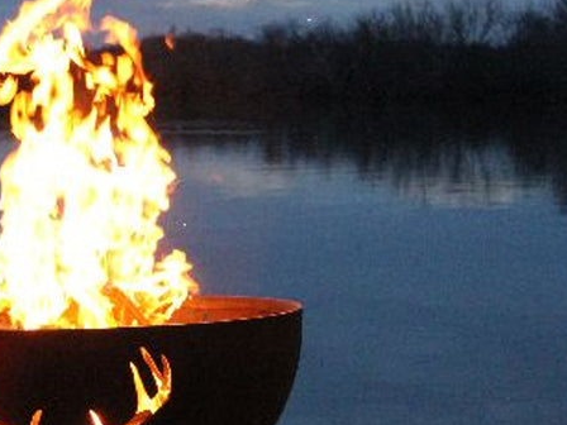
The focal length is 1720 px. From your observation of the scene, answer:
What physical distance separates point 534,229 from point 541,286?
6.45 m

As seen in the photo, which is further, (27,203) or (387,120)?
(387,120)

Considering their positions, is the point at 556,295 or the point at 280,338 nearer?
the point at 280,338

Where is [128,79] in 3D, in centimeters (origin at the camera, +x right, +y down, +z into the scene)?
(-51, -44, 567)

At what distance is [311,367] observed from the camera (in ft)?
39.3

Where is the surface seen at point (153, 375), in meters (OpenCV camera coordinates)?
(-0.36, 0.45, 4.77)

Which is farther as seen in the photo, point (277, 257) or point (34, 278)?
point (277, 257)

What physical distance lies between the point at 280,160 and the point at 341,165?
2.50 m

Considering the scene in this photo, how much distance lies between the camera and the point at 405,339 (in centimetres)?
1343

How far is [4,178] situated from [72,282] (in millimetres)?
430

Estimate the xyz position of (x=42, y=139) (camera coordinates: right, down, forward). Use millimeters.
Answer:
(-775, -233, 5532)

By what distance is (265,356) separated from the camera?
4974 millimetres

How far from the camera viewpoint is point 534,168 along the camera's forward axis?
38.6 metres

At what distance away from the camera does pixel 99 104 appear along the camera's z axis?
223 inches

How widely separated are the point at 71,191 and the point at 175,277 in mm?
430

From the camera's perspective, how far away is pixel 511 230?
23377 millimetres

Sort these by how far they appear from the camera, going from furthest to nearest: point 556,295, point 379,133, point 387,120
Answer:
point 387,120, point 379,133, point 556,295

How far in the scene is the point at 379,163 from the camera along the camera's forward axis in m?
40.8

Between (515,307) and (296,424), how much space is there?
6040 millimetres

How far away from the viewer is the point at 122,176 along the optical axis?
5.53 meters

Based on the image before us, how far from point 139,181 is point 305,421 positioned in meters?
4.72

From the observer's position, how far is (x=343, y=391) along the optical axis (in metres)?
11.0

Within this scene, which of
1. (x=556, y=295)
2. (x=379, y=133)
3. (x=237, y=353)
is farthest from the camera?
(x=379, y=133)
